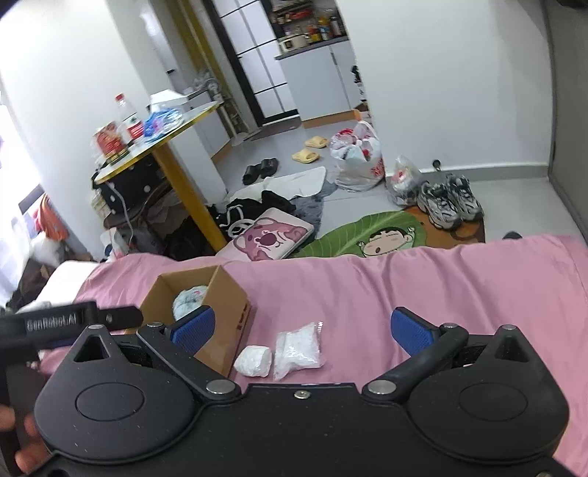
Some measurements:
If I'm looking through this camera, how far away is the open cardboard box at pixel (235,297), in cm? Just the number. 37.9
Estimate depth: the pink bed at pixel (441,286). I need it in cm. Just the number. 31.4
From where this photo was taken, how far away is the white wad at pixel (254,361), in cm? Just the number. 31.4
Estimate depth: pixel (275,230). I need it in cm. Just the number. 117.7
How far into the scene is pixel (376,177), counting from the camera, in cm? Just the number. 127.9
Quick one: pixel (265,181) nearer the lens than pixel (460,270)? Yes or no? no
